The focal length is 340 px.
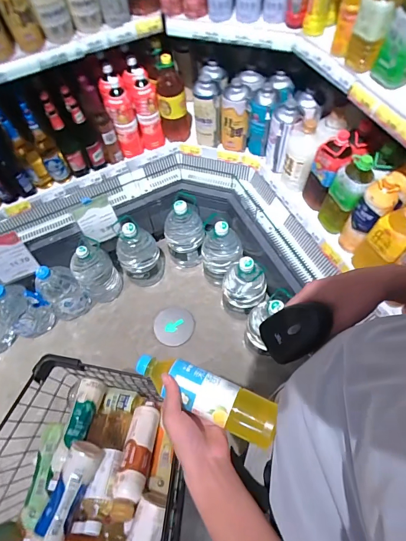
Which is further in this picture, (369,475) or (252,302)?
(252,302)

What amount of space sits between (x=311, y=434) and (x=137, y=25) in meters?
1.462

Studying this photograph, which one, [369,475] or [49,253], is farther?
[49,253]

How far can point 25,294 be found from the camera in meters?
1.429

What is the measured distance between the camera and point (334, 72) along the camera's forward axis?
1.081 m

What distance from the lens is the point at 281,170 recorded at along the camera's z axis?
144.2cm

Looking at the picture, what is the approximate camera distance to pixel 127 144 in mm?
1449

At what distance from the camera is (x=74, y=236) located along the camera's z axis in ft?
4.613

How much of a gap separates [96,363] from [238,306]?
0.663m

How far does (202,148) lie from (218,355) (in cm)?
95.7

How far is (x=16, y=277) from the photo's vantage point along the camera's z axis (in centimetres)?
137.8

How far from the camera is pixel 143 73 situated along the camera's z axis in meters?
1.330

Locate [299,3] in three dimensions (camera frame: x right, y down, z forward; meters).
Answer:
(0.384, -1.062, 1.346)

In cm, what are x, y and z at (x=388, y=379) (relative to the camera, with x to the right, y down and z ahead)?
(14.1, 8.3, 25.8)

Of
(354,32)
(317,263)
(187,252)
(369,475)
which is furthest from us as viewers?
(187,252)

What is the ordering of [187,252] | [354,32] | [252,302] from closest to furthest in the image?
1. [354,32]
2. [252,302]
3. [187,252]

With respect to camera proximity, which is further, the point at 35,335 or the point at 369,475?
the point at 35,335

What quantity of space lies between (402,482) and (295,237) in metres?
1.205

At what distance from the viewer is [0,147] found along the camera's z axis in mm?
1195

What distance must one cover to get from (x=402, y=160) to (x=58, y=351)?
148.9 centimetres

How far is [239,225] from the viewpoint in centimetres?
143.4

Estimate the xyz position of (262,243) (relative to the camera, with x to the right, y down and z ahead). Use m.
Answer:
(0.248, -0.111, 1.403)

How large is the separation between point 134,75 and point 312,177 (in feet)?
2.596
